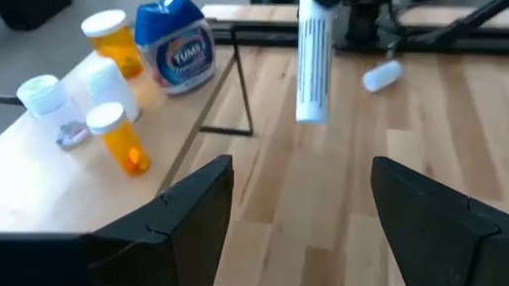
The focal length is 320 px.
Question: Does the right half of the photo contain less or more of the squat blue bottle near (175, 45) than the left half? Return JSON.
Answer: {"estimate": "less"}

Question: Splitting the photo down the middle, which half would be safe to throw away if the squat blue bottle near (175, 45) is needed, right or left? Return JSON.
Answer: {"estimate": "right"}

